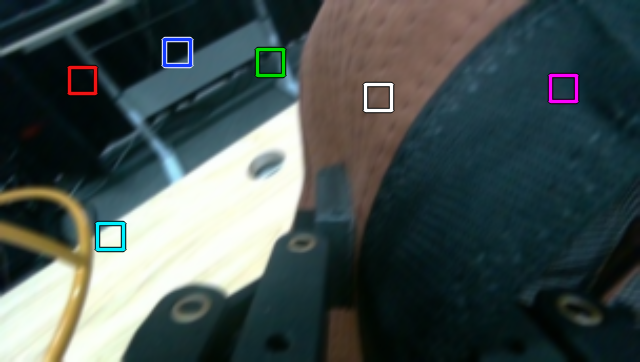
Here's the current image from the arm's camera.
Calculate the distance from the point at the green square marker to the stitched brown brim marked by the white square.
217.3 centimeters
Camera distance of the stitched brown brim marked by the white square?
8.8 centimeters
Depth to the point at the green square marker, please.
210.3 centimeters
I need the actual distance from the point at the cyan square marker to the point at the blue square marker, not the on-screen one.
150.9 centimeters
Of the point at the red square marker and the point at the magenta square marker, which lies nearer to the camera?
The point at the magenta square marker
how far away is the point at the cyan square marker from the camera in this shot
41.3 centimeters
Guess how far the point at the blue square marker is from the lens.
165.3 centimeters
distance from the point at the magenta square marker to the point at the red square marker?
190.0 centimeters
